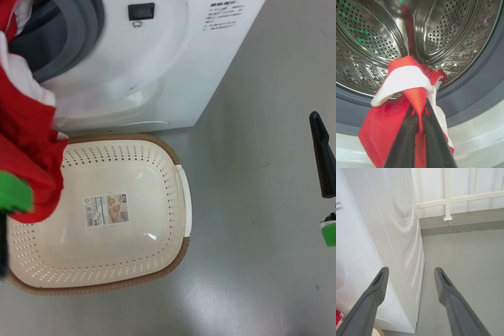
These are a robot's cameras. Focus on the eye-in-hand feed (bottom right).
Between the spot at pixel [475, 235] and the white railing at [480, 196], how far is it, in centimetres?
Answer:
27.7
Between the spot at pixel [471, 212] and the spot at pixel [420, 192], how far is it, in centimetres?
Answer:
46.7
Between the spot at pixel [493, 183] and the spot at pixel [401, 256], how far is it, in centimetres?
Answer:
94.0
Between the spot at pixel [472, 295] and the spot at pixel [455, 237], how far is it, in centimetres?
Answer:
46.6
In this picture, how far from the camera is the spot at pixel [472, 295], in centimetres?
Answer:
50.4
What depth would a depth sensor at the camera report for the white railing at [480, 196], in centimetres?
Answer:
84.4
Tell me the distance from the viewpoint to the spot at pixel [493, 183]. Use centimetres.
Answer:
84.3
